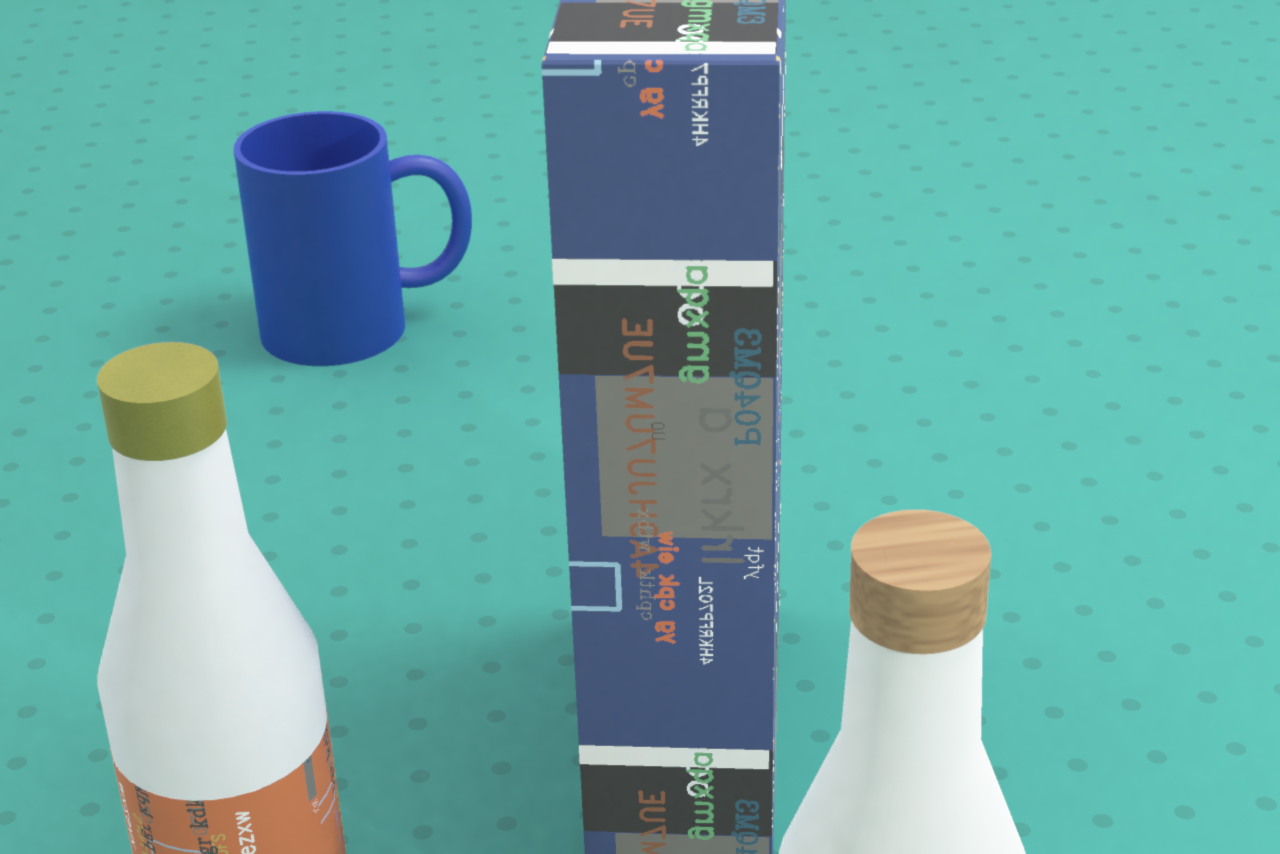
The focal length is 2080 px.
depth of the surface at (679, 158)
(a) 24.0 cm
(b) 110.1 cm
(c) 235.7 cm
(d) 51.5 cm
(d) 51.5 cm
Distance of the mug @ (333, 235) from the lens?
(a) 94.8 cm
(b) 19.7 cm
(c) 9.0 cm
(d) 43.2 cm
(a) 94.8 cm
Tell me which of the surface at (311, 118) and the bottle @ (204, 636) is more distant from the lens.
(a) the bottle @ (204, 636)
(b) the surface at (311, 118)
(b) the surface at (311, 118)
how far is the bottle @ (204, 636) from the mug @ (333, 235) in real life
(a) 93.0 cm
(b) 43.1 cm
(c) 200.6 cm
(b) 43.1 cm
